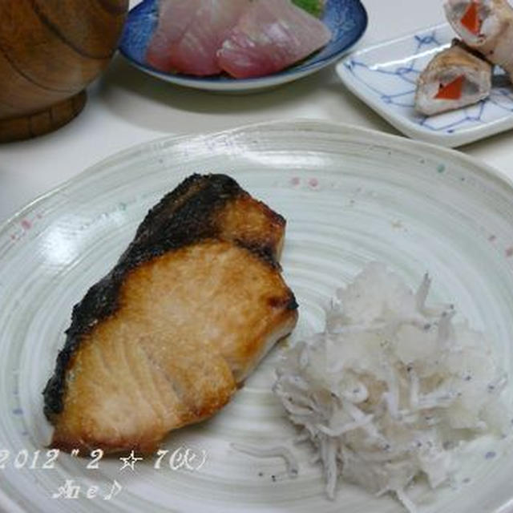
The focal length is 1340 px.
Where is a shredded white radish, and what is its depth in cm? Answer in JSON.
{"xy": [389, 388], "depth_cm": 47.1}
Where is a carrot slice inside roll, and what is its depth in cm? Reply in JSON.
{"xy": [451, 89], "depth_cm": 65.0}
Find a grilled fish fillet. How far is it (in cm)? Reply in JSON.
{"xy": [173, 321], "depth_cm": 50.1}
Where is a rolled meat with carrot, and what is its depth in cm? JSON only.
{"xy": [453, 81], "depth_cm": 64.9}
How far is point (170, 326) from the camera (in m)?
0.499
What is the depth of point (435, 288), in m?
0.539
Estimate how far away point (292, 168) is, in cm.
60.9
